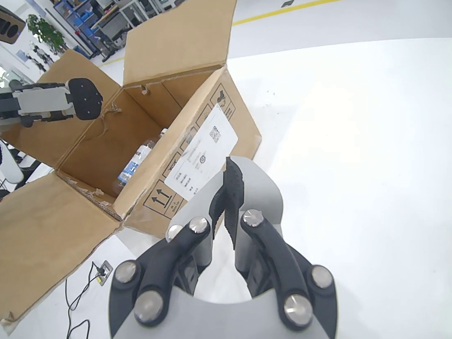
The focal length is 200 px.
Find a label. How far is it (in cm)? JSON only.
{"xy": [214, 141], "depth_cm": 27.7}
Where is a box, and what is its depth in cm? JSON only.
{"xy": [157, 78], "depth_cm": 34.6}
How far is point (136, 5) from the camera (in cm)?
394.7
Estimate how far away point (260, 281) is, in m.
0.077
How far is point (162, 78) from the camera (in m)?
0.340
